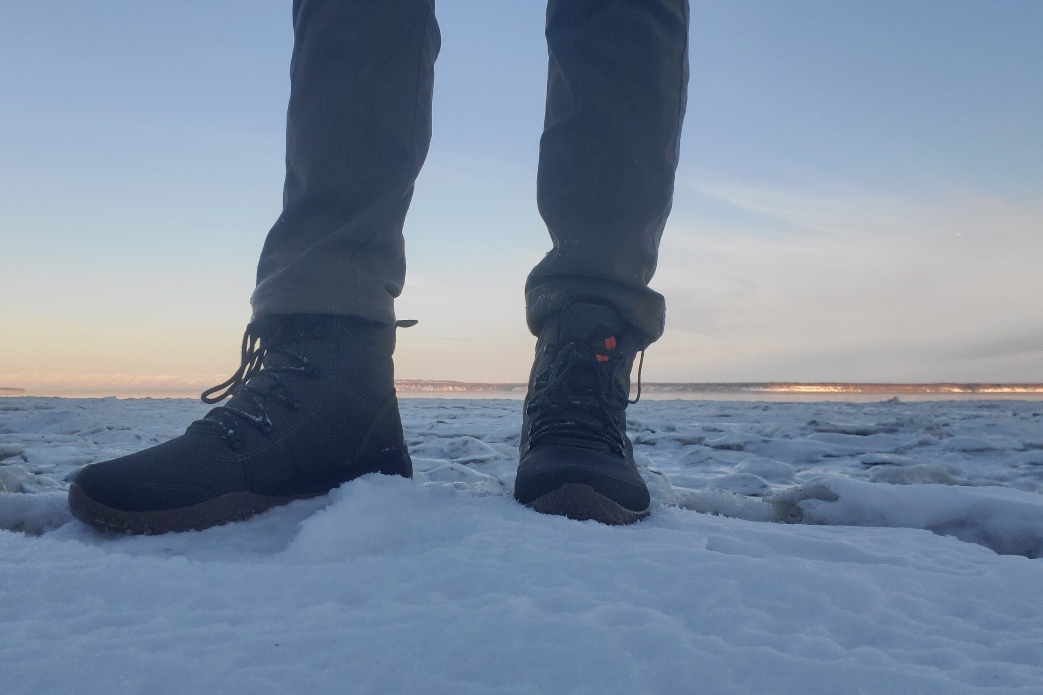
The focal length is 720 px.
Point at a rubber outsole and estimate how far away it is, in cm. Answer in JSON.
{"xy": [173, 517], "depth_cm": 54.2}
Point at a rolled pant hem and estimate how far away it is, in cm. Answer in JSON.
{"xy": [323, 302], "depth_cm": 65.7}
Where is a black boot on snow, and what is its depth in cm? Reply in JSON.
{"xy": [263, 433], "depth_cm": 60.7}
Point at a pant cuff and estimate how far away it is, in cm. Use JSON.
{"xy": [598, 292], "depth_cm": 69.4}
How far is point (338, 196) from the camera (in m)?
0.669
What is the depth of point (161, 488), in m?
0.539
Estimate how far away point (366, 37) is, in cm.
67.1
